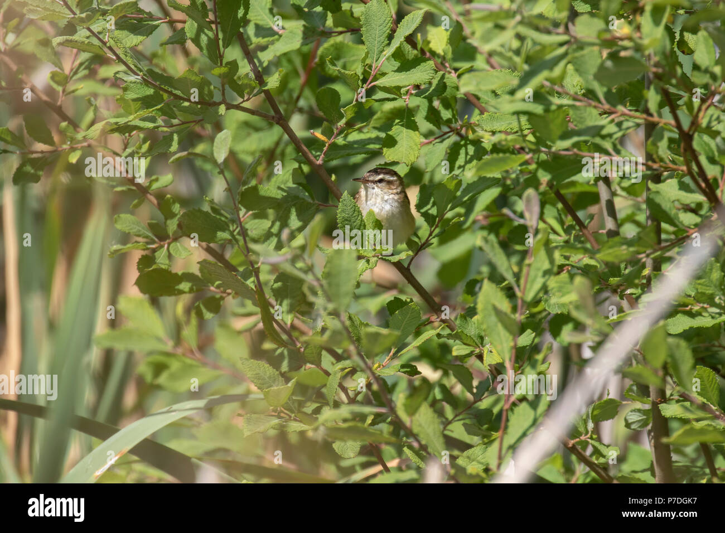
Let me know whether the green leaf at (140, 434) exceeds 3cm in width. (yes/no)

No.

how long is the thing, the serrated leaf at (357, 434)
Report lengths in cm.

3.7cm.

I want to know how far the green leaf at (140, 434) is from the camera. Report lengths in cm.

62.6cm.

